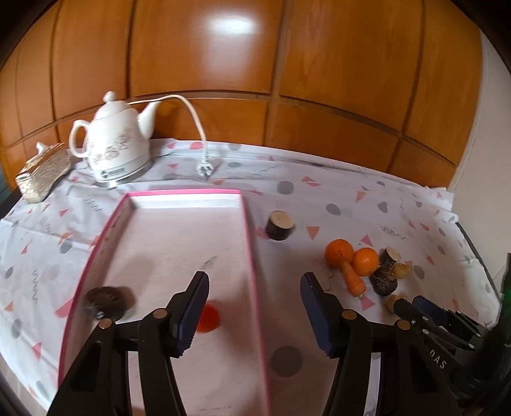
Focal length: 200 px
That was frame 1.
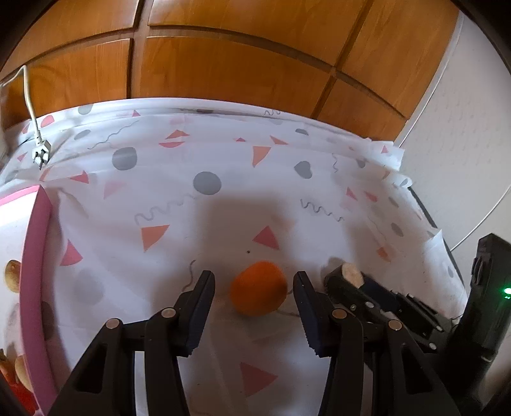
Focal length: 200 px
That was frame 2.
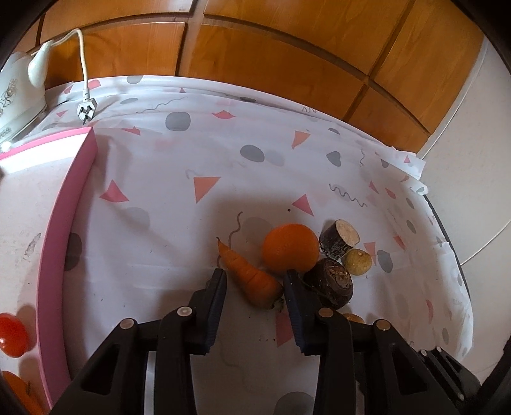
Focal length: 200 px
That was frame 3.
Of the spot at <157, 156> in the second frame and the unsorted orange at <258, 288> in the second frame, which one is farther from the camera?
The spot at <157, 156> in the second frame
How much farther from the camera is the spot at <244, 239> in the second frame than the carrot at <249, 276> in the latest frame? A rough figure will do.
6 cm
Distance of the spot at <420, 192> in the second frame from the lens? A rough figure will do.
Around 46 cm
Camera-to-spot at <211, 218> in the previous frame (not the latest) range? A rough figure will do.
Around 18 cm
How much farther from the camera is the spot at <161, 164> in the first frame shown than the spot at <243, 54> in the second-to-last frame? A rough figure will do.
16 cm
